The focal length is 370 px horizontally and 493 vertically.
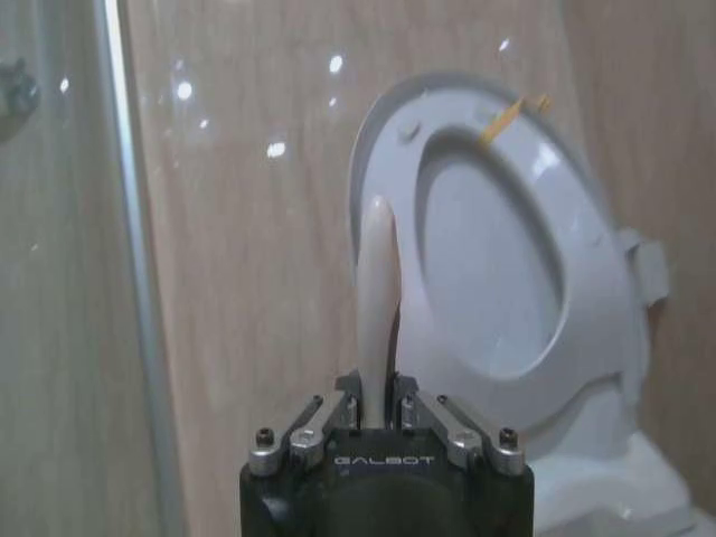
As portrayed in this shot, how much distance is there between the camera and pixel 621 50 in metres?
0.832

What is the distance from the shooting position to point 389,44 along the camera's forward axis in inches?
35.63

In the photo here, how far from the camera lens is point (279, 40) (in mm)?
871

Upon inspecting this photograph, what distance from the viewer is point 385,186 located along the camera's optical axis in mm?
551

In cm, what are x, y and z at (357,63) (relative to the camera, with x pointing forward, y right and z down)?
(88.9, -0.9, -39.1)

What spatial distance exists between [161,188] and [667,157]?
1.099 meters

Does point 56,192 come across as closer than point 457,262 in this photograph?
No

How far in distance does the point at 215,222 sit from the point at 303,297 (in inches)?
9.16

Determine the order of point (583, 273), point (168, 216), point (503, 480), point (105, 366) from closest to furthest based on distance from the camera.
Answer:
point (503, 480), point (583, 273), point (105, 366), point (168, 216)

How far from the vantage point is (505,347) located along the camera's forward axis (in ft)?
1.746

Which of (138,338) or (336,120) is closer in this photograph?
(138,338)

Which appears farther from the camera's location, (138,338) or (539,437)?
(138,338)

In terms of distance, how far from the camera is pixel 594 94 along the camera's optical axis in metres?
0.924

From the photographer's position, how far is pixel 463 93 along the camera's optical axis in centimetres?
60.6

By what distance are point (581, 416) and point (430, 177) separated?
0.341 metres

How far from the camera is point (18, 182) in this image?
2.473 ft

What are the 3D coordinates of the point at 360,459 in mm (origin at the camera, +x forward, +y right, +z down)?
(120, 0, 46)

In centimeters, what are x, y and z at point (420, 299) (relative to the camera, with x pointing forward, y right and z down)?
(48.5, 7.8, 2.4)

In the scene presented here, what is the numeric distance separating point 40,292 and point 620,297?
99.9 cm

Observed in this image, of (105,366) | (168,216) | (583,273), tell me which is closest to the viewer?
(583,273)

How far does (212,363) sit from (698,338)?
1.041 meters

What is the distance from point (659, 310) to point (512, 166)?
0.584 meters

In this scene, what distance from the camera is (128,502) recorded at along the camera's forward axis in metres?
0.660
